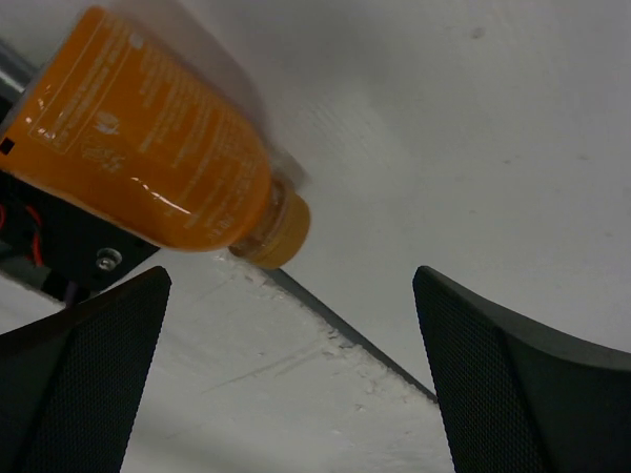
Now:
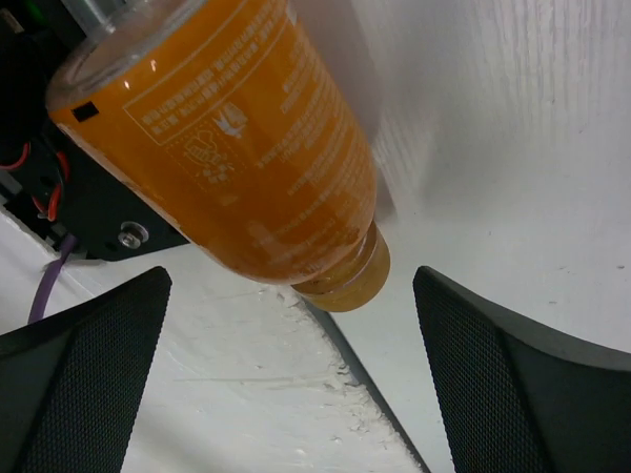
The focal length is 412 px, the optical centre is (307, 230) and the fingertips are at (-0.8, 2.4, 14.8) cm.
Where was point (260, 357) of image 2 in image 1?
[258, 344]
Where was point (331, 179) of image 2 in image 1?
[206, 150]
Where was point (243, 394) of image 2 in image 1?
[260, 387]
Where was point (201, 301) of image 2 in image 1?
[189, 305]
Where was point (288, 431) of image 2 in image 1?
[315, 413]
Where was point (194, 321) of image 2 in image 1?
[191, 327]
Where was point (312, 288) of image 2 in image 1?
[248, 247]
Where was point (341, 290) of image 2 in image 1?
[270, 242]
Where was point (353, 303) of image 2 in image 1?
[287, 252]
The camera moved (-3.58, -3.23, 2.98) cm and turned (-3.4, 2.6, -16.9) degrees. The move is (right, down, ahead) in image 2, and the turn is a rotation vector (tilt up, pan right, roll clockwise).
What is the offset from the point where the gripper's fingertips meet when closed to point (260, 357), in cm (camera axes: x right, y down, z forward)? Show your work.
Same point in image 1: (258, 344)
Lens distortion: small
Without the rotation = (258, 344) rotated by (3.4, -2.6, 16.9) degrees = (213, 298)
Shift in y = 298 − 357 = -59 px
Pixels from centre = 298 − 230 = 68 px
Depth = (focal length × move down − pixels from centre × move ahead) / shift = (412 × (-3.23) − 68 × 2.98) / (-59) = (-1330.76 − 202.64) / (-59) = -1533.4 / (-59) = 26.0 cm
Right of the camera = (x − centre x) × depth / focal length = (260 − 307) × 26.0 / 412 = -3.0 cm
Down from the camera = (y − centre y) × depth / focal length = (357 − 230) × 26.0 / 412 = 8.0 cm
Offset = (right, down, depth) − fingertips = (-3.0, 8.0, 26.0) − (-0.8, 2.4, 14.8) = (-2.2, 5.6, 11.2) cm
Would the fingertips close on that exact spot? no
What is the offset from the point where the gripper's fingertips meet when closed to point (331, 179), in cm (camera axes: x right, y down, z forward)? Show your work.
Same point in image 1: (206, 150)
Lens distortion: small
Without the rotation = (206, 150) rotated by (3.4, -2.6, 16.9) degrees = (217, 94)
Shift in x = 217 − 331 = -114 px
Pixels from centre = 217 − 307 = -90 px
Depth = (focal length × move right − pixels from centre × move ahead) / shift = (412 × (-3.58) − (-90) × 2.98) / (-114) = (-1474.96 − (-268.2)) / (-114) = -1206.76 / (-114) = 10.6 cm
Right of the camera = (x − centre x) × depth / focal length = (331 − 307) × 10.6 / 412 = 0.6 cm
Down from the camera = (y − centre y) × depth / focal length = (179 − 230) × 10.6 / 412 = -1.3 cm
Offset = (right, down, depth) − fingertips = (0.6, -1.3, 10.6) − (-0.8, 2.4, 14.8) = (1.4, -3.7, -4.2) cm
Would the fingertips close on that exact spot? no
